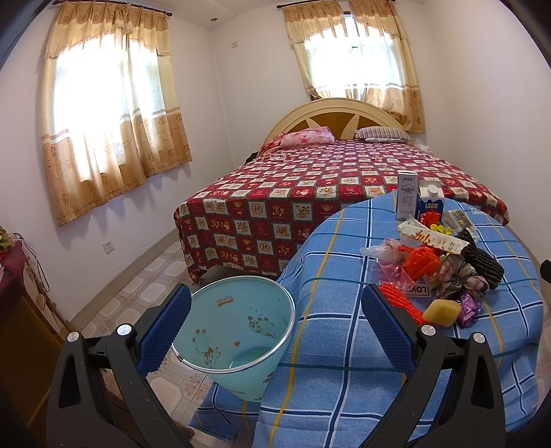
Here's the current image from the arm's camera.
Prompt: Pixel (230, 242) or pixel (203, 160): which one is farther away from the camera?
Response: Pixel (203, 160).

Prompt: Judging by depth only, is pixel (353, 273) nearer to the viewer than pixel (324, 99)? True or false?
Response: True.

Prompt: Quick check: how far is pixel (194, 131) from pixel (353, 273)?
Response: Approximately 2.44 metres.

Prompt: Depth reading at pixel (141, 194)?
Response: Approximately 1.58 metres.

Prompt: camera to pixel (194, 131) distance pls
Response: Approximately 2.18 metres.

